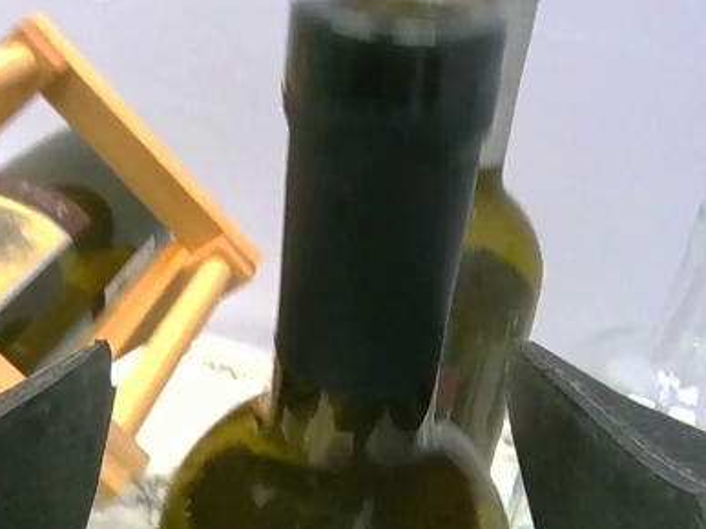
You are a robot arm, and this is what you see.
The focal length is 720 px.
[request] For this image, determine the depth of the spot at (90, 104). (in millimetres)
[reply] Approx. 262 millimetres
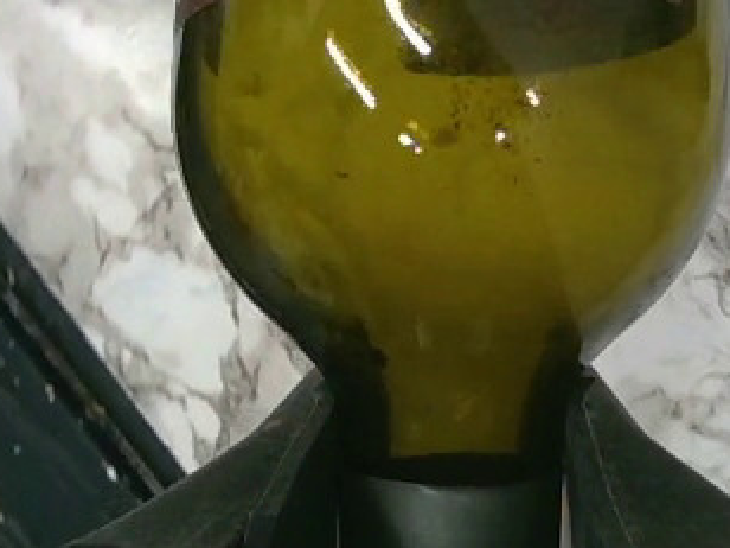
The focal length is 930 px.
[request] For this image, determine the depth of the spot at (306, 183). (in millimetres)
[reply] Approx. 102 millimetres
